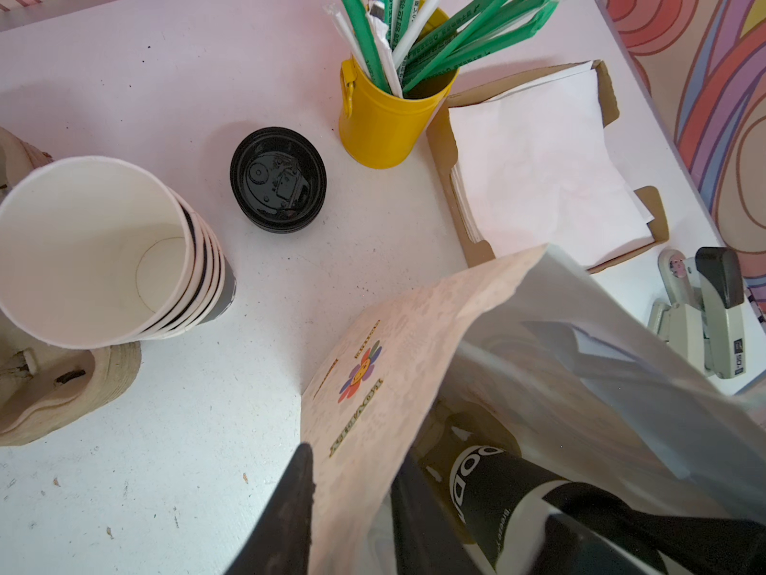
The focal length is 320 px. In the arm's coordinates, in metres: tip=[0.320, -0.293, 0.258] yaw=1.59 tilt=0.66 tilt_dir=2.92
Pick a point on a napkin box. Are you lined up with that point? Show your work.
Napkin box: at (478, 252)
Going straight down, the gripper lands at: (307, 378)
Offset right in the image ≈ 0.178 m
Offset up in the image ≈ 0.123 m
Image right, in the arm's axes = (cos(yaw), sin(yaw)) = (cos(1.59), sin(1.59)) = (-0.019, 1.000)
Image up, in the arm's axes = (-sin(yaw), cos(yaw)) = (-1.000, -0.019)
Move = offset right * image right + offset up * image up = 0.178 * (-0.019, 1.000) + 0.123 * (-1.000, -0.019) = (-0.126, 0.176) m
Target = tip + move = (0.320, -0.293) + (-0.126, 0.176) = (0.194, -0.117) m
Distance to move = sqrt((-0.126)^2 + 0.176^2) = 0.216 m
Lined up (within 0.02 m)? 0.216 >= 0.02, so no
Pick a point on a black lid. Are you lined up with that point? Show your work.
Black lid: at (277, 164)
Going straight down, the gripper lands at: (307, 378)
Offset right in the image ≈ -0.036 m
Offset up in the image ≈ 0.199 m
Image right, in the arm's axes = (cos(yaw), sin(yaw)) = (cos(1.59), sin(1.59)) = (-0.019, 1.000)
Image up, in the arm's axes = (-sin(yaw), cos(yaw)) = (-1.000, -0.019)
Move = offset right * image right + offset up * image up = -0.036 * (-0.019, 1.000) + 0.199 * (-1.000, -0.019) = (-0.198, -0.040) m
Target = tip + move = (0.320, -0.293) + (-0.198, -0.040) = (0.122, -0.333) m
Distance to move = sqrt((-0.198)^2 + (-0.040)^2) = 0.202 m
Lined up (within 0.02 m)? 0.202 >= 0.02, so no
